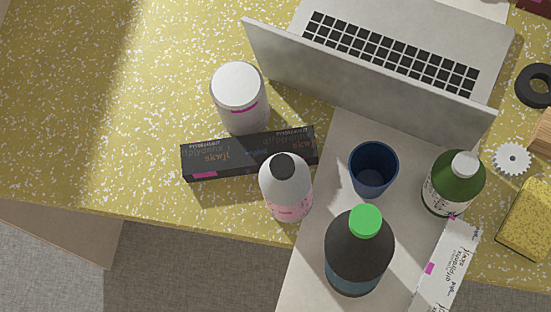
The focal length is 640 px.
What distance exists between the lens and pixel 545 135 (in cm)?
86.3

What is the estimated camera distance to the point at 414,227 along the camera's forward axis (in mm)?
887

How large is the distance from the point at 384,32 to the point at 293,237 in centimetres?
33.9

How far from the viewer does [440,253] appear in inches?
32.88

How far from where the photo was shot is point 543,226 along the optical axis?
84.2 centimetres

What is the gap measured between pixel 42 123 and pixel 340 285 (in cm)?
52.1

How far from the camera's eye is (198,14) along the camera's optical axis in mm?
1021

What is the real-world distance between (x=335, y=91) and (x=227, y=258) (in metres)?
0.915

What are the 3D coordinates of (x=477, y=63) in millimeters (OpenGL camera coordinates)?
(295, 136, -944)

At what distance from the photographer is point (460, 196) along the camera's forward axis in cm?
78.9

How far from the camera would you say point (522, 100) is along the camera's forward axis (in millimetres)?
929

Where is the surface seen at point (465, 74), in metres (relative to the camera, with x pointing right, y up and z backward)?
(0.277, 0.120, -0.940)

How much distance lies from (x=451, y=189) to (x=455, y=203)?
33 mm

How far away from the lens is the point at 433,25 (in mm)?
969

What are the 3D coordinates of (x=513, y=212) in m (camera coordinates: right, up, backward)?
(0.313, -0.074, -0.850)

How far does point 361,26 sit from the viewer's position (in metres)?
0.978
